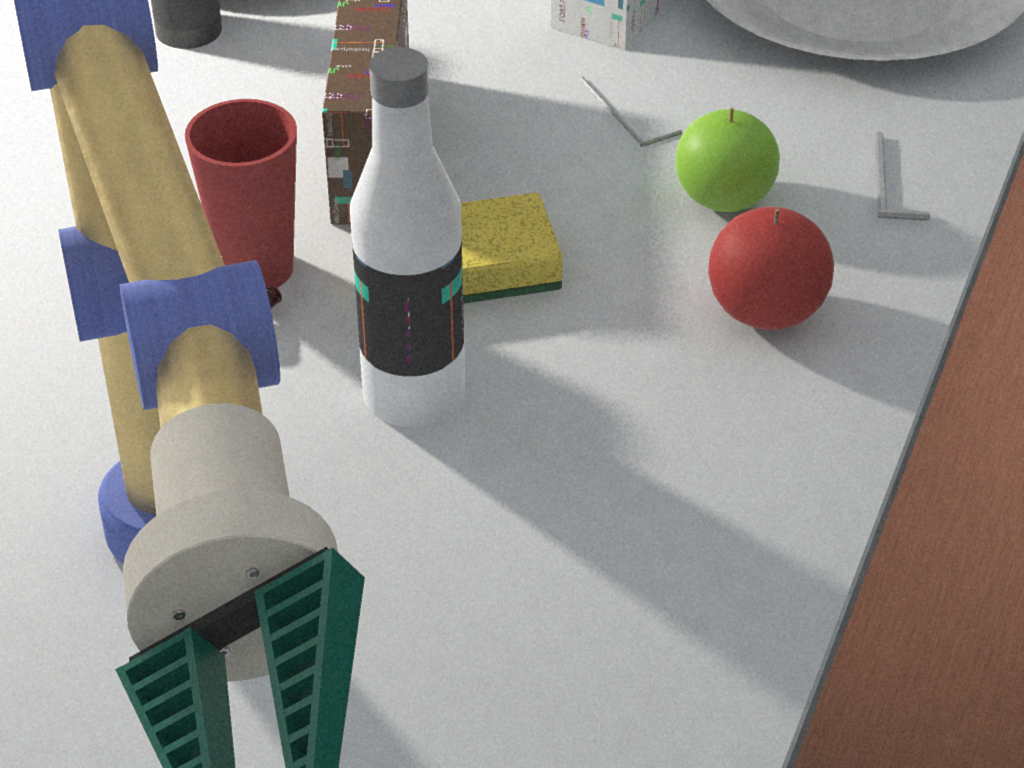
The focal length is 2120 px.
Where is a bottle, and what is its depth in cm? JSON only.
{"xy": [407, 255], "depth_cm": 113.0}
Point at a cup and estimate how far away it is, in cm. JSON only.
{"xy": [247, 190], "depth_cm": 123.9}
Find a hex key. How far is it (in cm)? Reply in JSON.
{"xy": [625, 124], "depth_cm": 142.4}
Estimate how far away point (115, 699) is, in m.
1.076
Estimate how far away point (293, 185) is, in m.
1.266
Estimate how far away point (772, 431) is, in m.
1.215
